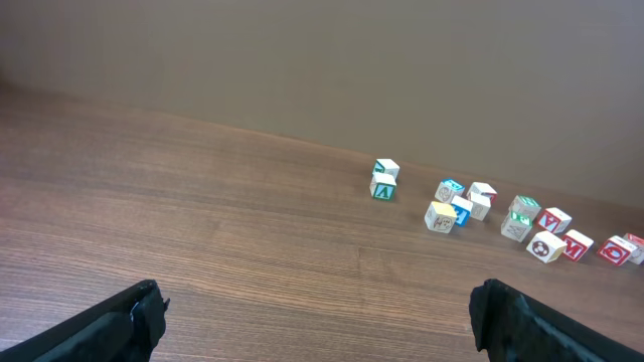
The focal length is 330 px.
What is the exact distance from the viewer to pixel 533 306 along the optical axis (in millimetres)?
75

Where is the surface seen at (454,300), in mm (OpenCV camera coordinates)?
(141, 127, 349)

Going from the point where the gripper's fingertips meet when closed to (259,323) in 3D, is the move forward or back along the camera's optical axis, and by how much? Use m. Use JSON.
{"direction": "forward", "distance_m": 0.182}

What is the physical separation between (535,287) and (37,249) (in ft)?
1.75

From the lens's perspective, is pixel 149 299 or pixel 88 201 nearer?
pixel 149 299

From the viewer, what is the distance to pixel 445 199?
52.8 cm

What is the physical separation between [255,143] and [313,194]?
0.17 meters

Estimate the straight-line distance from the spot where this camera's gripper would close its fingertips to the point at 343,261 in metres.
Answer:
0.28

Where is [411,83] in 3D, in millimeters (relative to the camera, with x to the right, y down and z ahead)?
(154, -173, 575)

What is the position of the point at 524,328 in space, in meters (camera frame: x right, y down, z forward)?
(0.047, 0.034, 0.076)

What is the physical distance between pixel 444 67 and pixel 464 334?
1.411 feet

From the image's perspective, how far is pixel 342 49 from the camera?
1.796ft

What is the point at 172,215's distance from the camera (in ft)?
1.22

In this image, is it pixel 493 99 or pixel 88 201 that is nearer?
pixel 88 201

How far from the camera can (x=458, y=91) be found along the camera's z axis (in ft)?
1.90

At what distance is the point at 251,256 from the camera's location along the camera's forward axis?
34.1 centimetres

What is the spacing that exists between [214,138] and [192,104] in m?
0.09

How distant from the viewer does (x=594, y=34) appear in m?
0.53

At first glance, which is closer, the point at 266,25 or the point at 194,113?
the point at 266,25

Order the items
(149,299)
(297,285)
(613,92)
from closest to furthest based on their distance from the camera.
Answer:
(149,299) → (297,285) → (613,92)

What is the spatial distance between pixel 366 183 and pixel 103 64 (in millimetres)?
501

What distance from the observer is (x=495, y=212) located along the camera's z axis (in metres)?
0.54

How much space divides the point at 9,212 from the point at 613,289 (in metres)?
0.71

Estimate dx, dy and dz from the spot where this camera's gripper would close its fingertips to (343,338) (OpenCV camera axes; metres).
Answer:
(0.018, 0.102, 0.187)

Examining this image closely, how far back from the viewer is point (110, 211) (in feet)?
1.16

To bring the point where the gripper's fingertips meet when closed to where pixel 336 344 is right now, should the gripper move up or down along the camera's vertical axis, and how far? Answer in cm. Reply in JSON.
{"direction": "down", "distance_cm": 10.4}

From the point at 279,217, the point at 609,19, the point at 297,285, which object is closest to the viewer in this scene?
the point at 297,285
